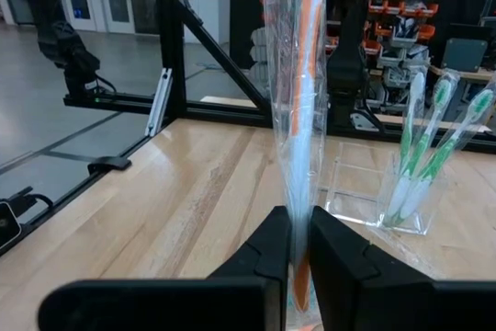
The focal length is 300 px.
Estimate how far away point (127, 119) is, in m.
2.68
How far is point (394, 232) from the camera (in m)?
0.36
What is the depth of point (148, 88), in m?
3.04
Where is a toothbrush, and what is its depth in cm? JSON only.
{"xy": [481, 102], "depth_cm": 33.0}
